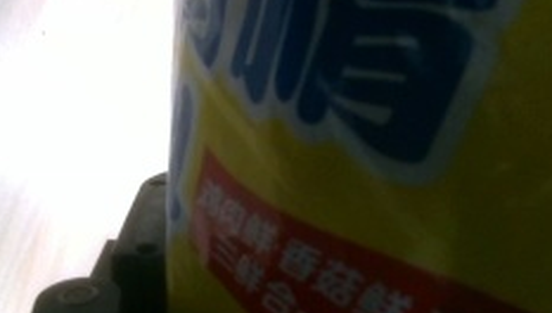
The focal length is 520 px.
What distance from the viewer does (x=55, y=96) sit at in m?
0.28

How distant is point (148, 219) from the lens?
9.9 cm

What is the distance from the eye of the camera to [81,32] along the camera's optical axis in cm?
28.5

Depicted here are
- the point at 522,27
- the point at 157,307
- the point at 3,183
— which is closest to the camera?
the point at 522,27

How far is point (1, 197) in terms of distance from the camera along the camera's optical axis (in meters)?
0.26

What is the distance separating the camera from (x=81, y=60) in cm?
29.4

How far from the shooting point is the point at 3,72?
0.23 meters

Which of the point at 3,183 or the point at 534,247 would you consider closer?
the point at 534,247

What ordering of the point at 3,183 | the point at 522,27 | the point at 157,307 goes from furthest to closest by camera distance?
the point at 3,183 → the point at 157,307 → the point at 522,27

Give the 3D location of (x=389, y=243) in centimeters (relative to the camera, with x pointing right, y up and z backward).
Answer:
(1.2, -0.9, -5.5)

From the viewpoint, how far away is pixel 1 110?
0.24 m

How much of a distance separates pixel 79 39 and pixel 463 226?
0.907ft

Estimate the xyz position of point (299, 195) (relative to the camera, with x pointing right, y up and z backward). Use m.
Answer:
(0.002, -0.004, -0.057)

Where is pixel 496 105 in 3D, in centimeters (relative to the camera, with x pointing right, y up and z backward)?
(2.0, 0.5, -5.0)

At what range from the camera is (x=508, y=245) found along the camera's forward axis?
0.170ft

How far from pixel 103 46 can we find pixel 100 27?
0.01 m

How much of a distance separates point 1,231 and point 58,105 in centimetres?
7.6

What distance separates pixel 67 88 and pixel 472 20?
10.94 inches

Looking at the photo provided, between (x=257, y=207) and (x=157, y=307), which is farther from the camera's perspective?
(x=157, y=307)

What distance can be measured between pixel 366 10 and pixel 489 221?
0.02 m

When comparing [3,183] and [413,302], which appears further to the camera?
[3,183]

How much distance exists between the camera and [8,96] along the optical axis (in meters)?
0.24
